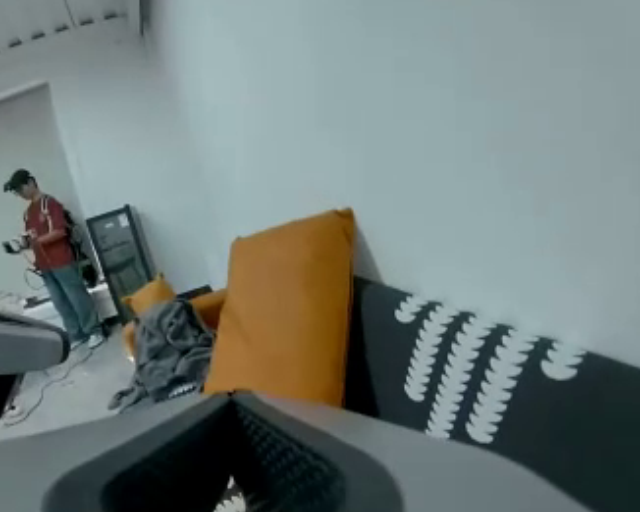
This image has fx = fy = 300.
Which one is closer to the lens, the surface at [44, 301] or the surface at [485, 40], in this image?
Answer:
The surface at [485, 40]
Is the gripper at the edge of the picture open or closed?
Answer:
I can't tell for sure, because only part of the gripper is visible at the bottom and left edges.
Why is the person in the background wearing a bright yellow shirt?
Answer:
The person's shirt is actually red, not yellow, and the photo doesn't show why they chose it.
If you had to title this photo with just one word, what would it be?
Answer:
Cushion
